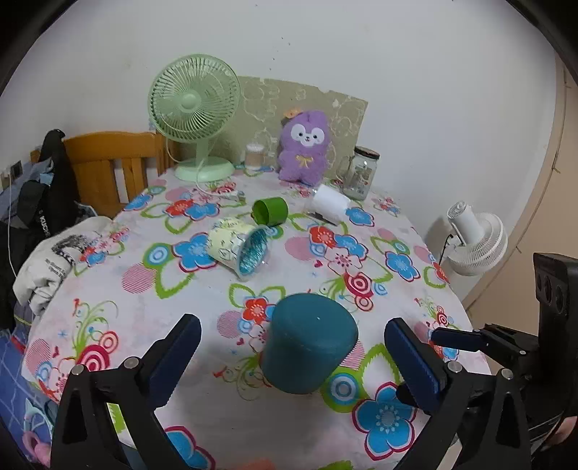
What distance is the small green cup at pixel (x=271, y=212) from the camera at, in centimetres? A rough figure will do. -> I'd say 38 centimetres.
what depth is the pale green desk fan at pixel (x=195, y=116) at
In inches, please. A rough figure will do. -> Depth: 15 inches.
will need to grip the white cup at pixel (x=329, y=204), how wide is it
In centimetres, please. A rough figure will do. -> I'd estimate 7 centimetres.
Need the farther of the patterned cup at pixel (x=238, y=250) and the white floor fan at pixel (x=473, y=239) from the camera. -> The white floor fan is the more distant one.
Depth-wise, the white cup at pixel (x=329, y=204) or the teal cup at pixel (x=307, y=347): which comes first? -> I'd say the teal cup.
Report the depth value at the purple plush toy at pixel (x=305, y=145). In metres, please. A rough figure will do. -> 0.54 metres or so.
